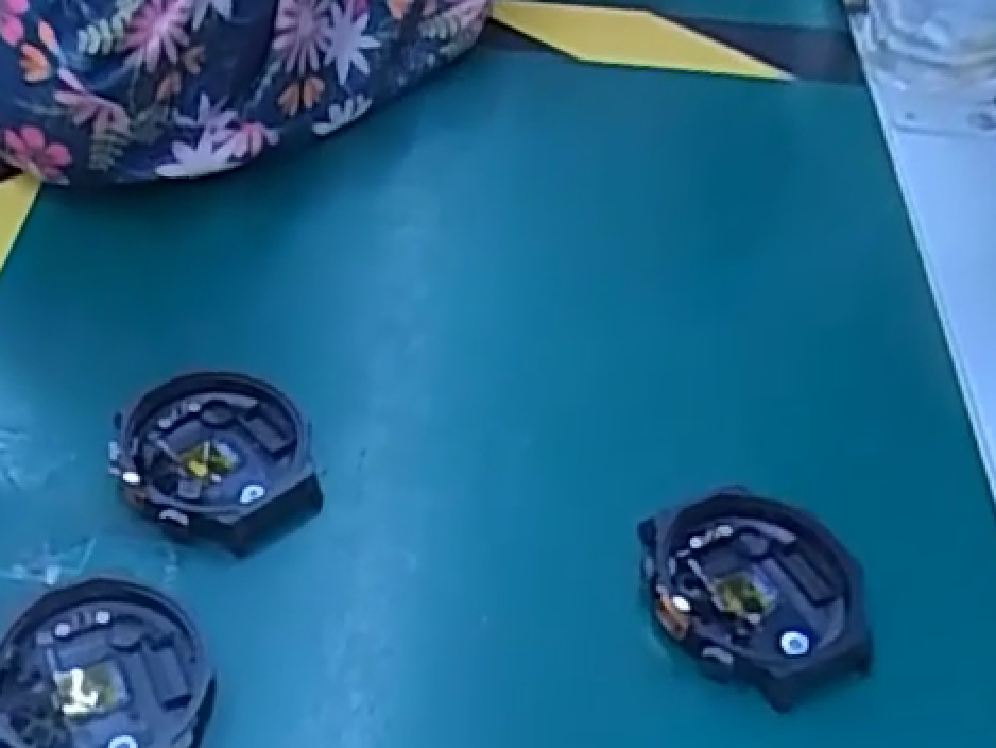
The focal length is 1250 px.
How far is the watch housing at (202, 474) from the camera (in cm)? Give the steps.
Edges: (109, 465), (314, 465)
Physical size ≈ 5.3 cm
Size in the image = 314 - 109 = 205 px
Distance from the camera = focal length * physical size / size in the image = 1250 * 5.3 / 205 = 32.3 cm
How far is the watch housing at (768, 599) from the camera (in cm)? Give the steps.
Edges: (644, 598), (866, 598)
Physical size ≈ 5.3 cm
Size in the image = 866 - 644 = 222 px
Distance from the camera = focal length * physical size / size in the image = 1250 * 5.3 / 222 = 29.8 cm
